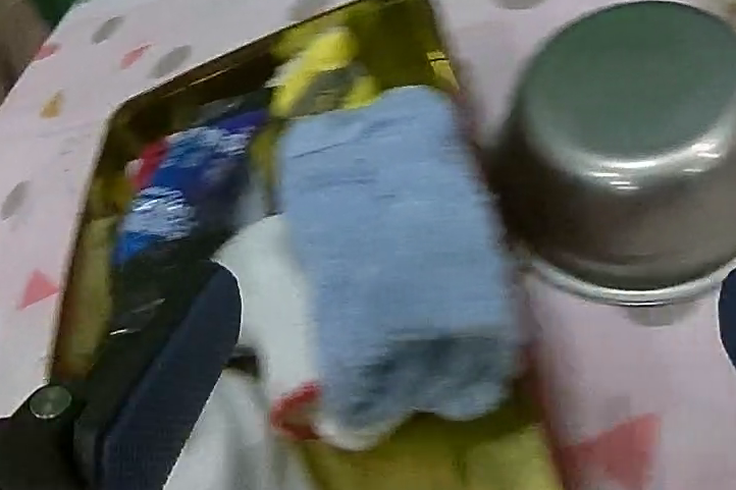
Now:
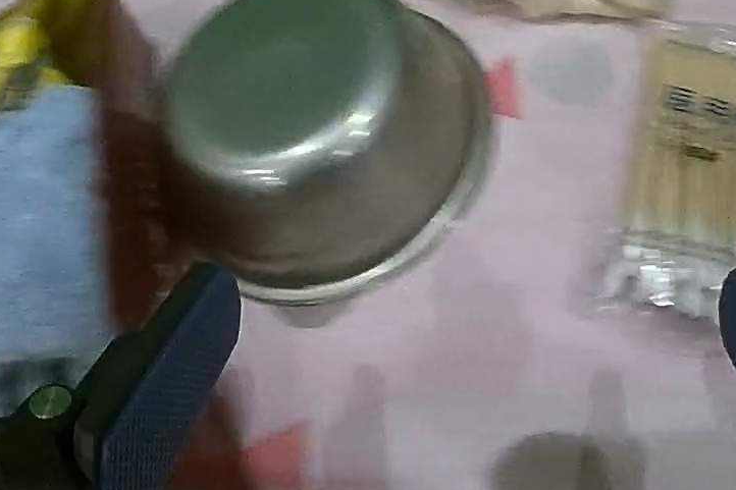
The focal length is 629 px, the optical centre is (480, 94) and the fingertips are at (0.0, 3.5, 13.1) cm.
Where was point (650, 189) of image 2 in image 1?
out of view
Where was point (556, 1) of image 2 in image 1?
out of view
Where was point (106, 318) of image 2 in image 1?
[495, 307]
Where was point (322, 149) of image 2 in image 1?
[686, 157]
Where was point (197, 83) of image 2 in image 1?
[554, 92]
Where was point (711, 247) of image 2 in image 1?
out of view
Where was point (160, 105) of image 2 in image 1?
[516, 112]
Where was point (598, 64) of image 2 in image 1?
out of view
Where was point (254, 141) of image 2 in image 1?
[626, 146]
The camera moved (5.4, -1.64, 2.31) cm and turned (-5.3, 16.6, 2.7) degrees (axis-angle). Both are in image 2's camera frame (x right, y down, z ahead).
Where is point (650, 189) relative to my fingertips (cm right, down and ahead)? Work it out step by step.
Match in image 1: out of view, so can't triangulate
Depth ≈ 17.2 cm
Right of the camera ≈ 4.8 cm
Down from the camera ≈ 2.7 cm
From the fingertips = (right, down, depth) − fingertips = (4.8, 2.7, 17.2) − (0.0, 3.5, 13.1) = (4.8, -0.8, 4.1) cm
Between the fingers? no
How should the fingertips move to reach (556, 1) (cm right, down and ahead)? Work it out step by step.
Match in image 1: out of view, so can't triangulate
Depth ≈ 23.4 cm
Right of the camera = (x − centre x) × depth ÷ focal length = (556 − 480) × 23.4 ÷ 629 = 2.8 cm
Down from the camera = (y − centre y) × depth ÷ focal length = (1 − 94) × 23.4 ÷ 629 = -3.5 cm
From the fingertips = (right, down, depth) − fingertips = (2.8, -3.5, 23.4) − (0.0, 3.5, 13.1) = (2.8, -7.0, 10.3) cm
Between the fingers? no
